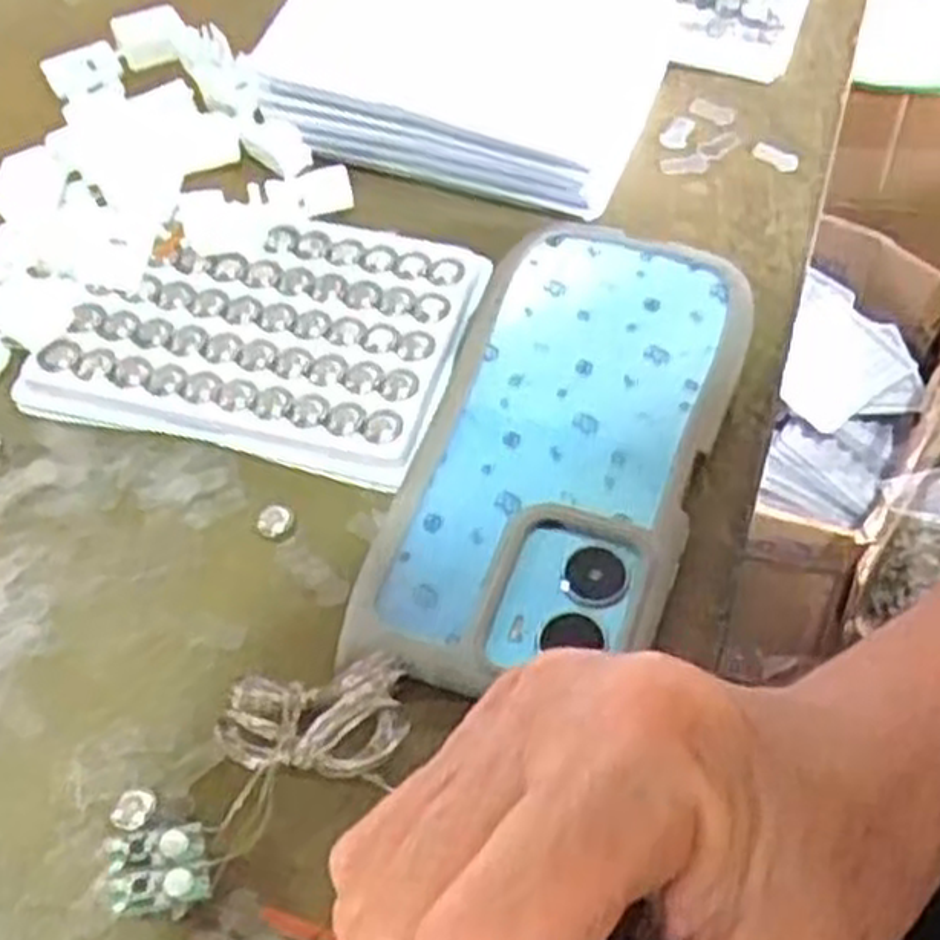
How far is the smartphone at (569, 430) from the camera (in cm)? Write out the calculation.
Opposite edges: (620, 230), (465, 696)
Actual size parallel to the image plane ≈ 15.0 cm
Apparent size = √((620 - 465)² + (696 - 230)²) = 491 px
Focal length ≈ 1120 px
Depth = focal length × actual size / apparent size = 1120 × 15.0 / 491 = 34.2 cm
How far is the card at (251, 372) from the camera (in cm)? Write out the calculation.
Opposite edges: (73, 308), (444, 390)
Actual size parallel to the image plane ≈ 12.3 cm
Apparent size = √((444 - 73)² + (390 - 308)²) = 380 px
Depth = focal length × actual size / apparent size = 1120 × 12.3 / 380 = 36.3 cm
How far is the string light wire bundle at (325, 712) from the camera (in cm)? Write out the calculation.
Opposite edges: (216, 724), (410, 724)
Actual size parallel to the image plane ≈ 5.0 cm
Apparent size = 410 - 216 = 194 px
Depth = focal length × actual size / apparent size = 1120 × 5.0 / 194 = 28.9 cm
